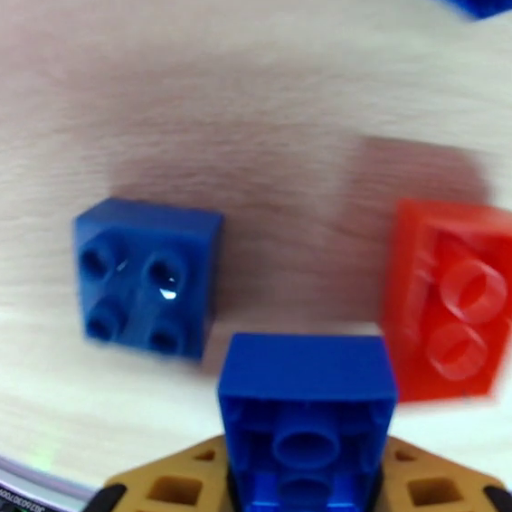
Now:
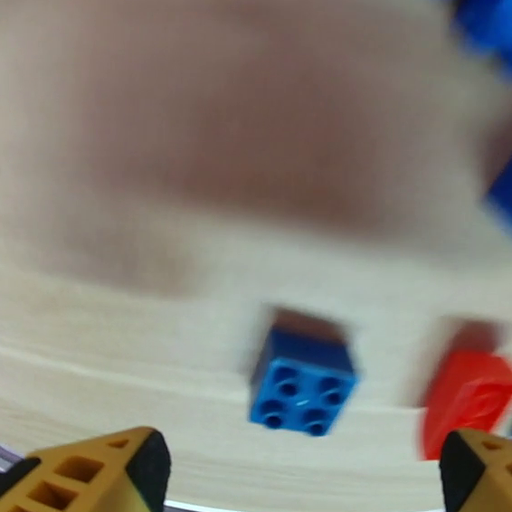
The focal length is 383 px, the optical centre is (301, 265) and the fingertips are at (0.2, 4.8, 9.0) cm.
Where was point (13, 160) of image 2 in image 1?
out of view
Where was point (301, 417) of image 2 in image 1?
[154, 323]
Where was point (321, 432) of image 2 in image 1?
[173, 350]
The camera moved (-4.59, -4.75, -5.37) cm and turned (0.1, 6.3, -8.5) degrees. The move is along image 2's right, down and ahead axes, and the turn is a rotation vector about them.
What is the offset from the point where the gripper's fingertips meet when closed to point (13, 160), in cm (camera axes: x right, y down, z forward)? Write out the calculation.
Match in image 1: out of view, so can't triangulate
Depth ≈ 10.1 cm
Right of the camera ≈ -10.4 cm
Down from the camera ≈ -3.8 cm
From the fingertips = (right, down, depth) - fingertips = (-10.4, -3.8, 10.1) - (0.2, 4.8, 9.0) = (-10.6, -8.6, 1.1) cm
Would the fingertips close on that exact spot? no
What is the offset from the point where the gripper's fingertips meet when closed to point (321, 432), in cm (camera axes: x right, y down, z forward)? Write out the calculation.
Match in image 1: (173, 350)
Lens distortion: small
With the camera's turn undone = (173, 350) rotated by (-0.1, -6.3, 8.5) degrees = (112, 331)
Disparity in x = 112 - 321 = -209 px
Pixels from centre = 112 - 301 = -189 px
Depth = (focal length * move right - pixels from centre * move ahead) / disparity = (383 * (-4.59) - (-189) * (-5.37)) / (-209) = (-1757.97 - 1014.93) / (-209) = -2772.9 / (-209) = 13.3 cm
Right of the camera ≈ 0.8 cm
Down from the camera ≈ 6.3 cm
From the fingertips = (right, down, depth) - fingertips = (0.8, 6.3, 13.3) - (0.2, 4.8, 9.0) = (0.6, 1.5, 4.3) cm
Would the fingertips close on that exact spot? no
